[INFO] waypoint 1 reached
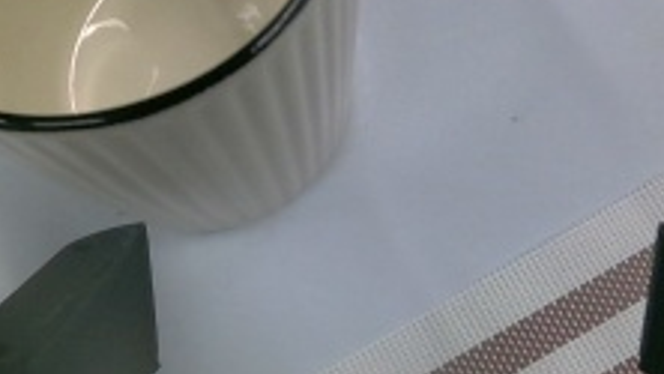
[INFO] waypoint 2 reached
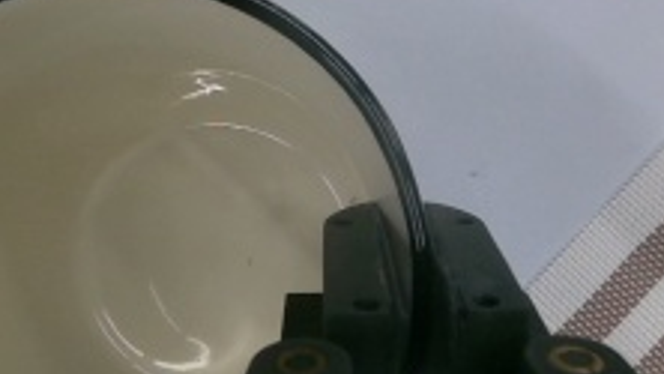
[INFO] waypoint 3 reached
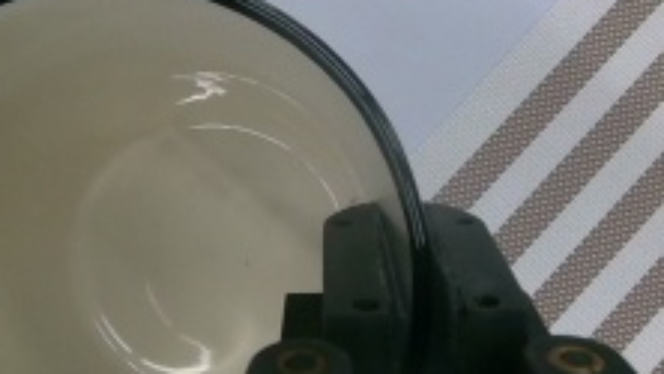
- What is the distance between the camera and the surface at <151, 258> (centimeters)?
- Depth: 16.7 centimeters.
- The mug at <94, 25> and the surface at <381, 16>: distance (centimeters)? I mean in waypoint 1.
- Best guess: 8.7 centimeters.
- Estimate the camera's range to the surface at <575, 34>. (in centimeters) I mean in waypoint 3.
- Its depth is about 22.0 centimeters.
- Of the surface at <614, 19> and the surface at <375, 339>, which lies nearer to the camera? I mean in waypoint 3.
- the surface at <375, 339>
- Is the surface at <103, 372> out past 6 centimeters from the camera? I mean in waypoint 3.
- yes
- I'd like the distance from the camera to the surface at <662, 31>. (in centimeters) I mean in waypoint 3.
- Maybe 22.0 centimeters.
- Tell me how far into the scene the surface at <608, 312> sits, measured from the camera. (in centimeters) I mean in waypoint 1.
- That's 17.5 centimeters.
